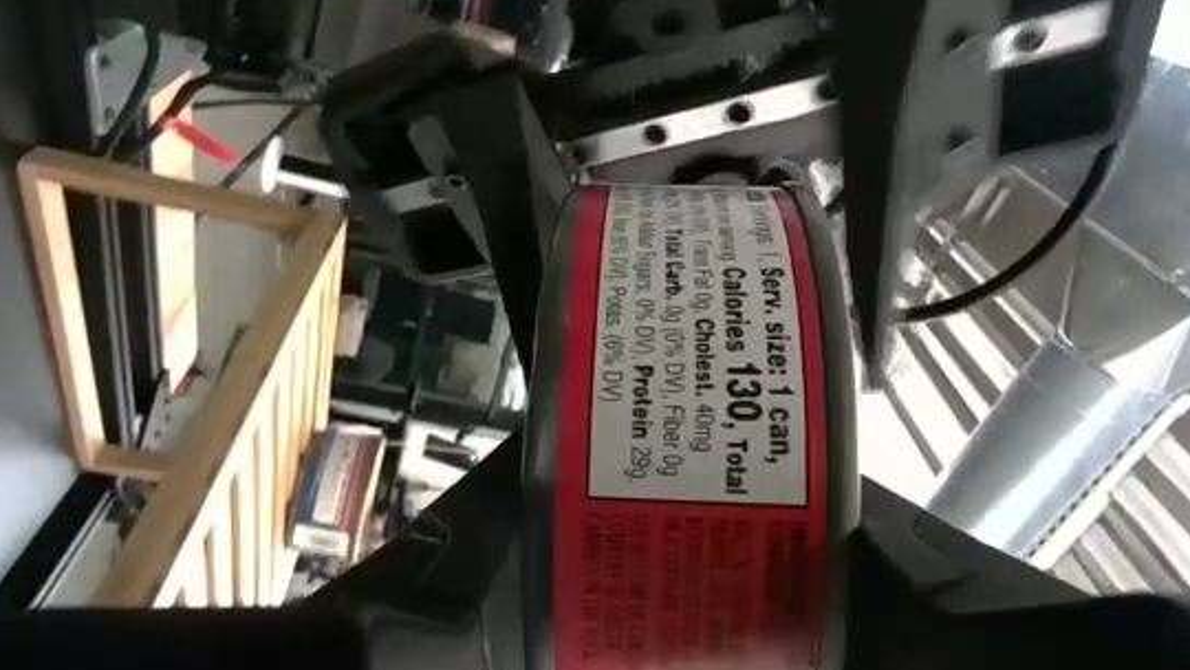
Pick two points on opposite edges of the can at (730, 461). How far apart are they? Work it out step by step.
True size ≈ 3.4 cm
Opposite edges: (525, 461), (853, 461)
Size in the image = 853 - 525 = 328 px
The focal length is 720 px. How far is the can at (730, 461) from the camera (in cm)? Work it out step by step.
Depth = focal length * true size / size in the image = 720 * 3.4 / 328 = 7.5 cm
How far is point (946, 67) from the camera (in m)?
0.14
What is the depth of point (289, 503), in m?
0.43
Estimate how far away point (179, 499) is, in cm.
25.1
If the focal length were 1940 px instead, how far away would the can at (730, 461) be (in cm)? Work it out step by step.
Depth = focal length * true size / size in the image = 1940 * 3.4 / 328 = 20.1 cm
